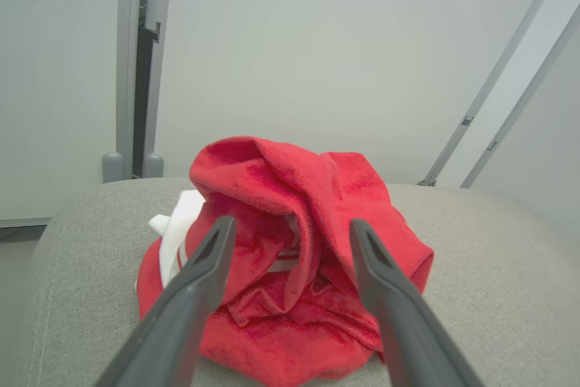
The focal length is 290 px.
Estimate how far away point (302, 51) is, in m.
0.646
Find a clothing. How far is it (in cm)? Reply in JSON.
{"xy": [297, 278], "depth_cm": 15.2}
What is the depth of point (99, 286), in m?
0.224
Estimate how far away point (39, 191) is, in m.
0.562
